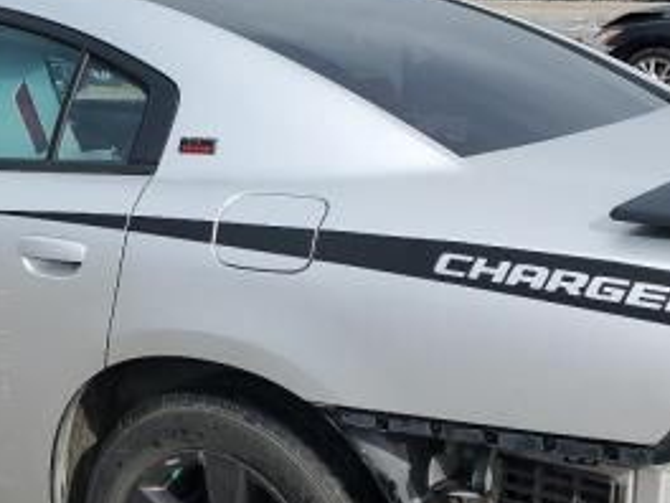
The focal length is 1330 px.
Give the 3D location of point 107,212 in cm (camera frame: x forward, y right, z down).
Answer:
(276, -47, -8)

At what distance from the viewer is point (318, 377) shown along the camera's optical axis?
246cm

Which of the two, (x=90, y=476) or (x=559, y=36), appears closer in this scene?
(x=90, y=476)

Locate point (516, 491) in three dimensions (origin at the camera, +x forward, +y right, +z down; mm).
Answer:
(2381, 318, 423)

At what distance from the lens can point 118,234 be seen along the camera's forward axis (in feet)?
8.93

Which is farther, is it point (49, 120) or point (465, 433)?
point (49, 120)

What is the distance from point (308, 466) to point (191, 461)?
30 cm

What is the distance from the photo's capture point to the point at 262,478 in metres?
2.61

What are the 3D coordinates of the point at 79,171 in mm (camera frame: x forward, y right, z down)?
(2886, -556, -176)

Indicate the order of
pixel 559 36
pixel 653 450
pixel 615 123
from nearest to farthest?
pixel 653 450 < pixel 615 123 < pixel 559 36

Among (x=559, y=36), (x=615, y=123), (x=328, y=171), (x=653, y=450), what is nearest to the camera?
(x=653, y=450)

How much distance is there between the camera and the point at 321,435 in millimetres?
2580

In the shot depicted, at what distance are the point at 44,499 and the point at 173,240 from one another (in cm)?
76

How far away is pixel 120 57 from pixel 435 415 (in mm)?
1121

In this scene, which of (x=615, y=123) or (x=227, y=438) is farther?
(x=615, y=123)

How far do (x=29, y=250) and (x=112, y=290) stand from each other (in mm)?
251

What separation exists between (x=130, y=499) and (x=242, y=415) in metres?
0.39

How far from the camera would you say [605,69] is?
12.4 feet

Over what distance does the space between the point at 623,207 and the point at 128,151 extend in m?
1.08

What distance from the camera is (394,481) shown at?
244 centimetres

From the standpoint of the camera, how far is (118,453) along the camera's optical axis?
9.22 ft

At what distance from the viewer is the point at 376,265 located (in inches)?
95.5

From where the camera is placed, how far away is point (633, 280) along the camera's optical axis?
2.21m
